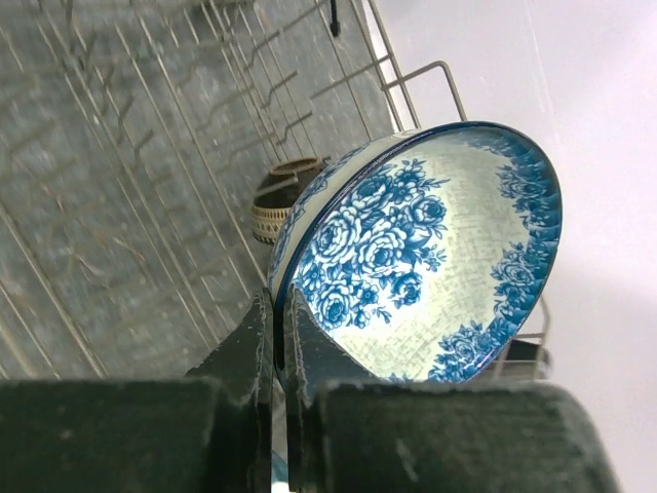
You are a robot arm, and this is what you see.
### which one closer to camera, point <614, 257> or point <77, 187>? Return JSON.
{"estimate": "point <77, 187>"}

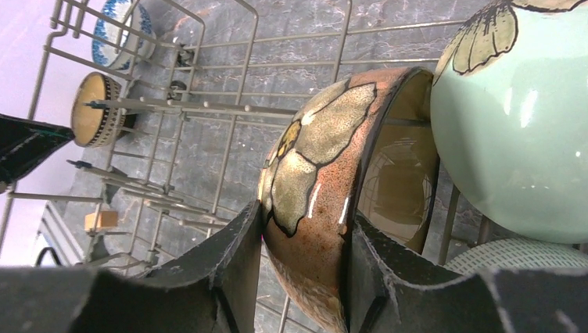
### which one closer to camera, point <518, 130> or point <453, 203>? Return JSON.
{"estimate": "point <518, 130>"}

